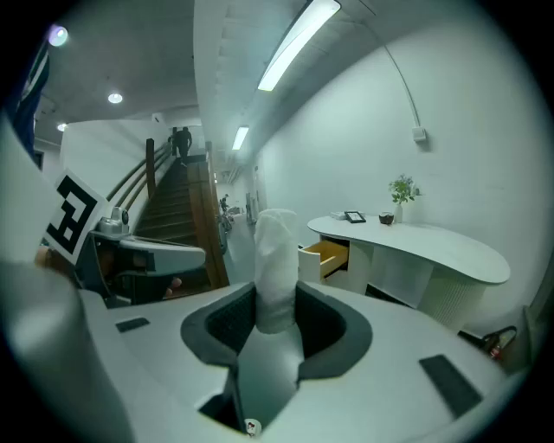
closest to cam between the small white roll @ (x=277, y=256) and the point at (x=234, y=151)?
=> small white roll @ (x=277, y=256)
What's the distance to the point at (x=265, y=149) from the camera position in meters? Just the number.
=> 2.75
Depth estimate for the point at (x=229, y=135), please. In meters, please. Just the number.
=> 2.65
